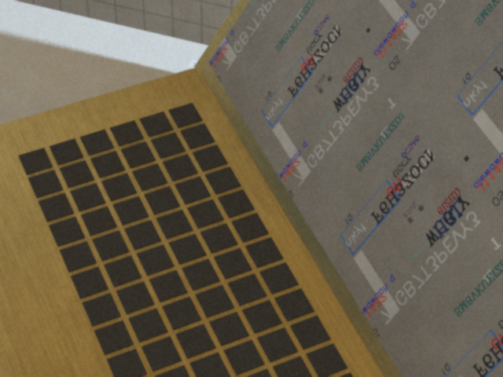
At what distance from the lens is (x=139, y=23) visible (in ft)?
3.754

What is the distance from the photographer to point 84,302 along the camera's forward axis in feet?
1.977

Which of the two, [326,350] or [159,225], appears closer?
[326,350]

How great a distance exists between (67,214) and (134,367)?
10.9 centimetres

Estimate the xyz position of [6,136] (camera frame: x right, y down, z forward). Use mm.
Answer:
(-146, -31, 679)

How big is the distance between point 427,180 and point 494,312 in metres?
0.078

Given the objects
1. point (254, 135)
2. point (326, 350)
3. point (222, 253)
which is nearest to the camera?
point (326, 350)

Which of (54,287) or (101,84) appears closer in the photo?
(54,287)

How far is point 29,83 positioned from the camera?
725 millimetres

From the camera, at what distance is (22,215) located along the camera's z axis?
641 mm

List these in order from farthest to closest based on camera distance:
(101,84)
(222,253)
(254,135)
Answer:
(101,84) > (254,135) > (222,253)

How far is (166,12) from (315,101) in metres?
0.513

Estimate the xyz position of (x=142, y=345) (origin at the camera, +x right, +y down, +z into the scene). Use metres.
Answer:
(-0.056, 0.081, 0.586)

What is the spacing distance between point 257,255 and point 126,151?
4.25 inches

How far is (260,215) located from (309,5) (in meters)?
0.124

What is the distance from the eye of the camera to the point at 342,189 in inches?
24.22

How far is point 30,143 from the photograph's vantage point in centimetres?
67.6

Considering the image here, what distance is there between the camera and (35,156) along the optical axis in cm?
66.8

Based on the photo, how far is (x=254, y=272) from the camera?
62.0 cm

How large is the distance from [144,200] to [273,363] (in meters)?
0.129

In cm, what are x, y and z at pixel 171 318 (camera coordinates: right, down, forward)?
(-4.2, 6.8, 59.8)

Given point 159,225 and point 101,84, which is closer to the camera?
point 159,225

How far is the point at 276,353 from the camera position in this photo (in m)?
0.586
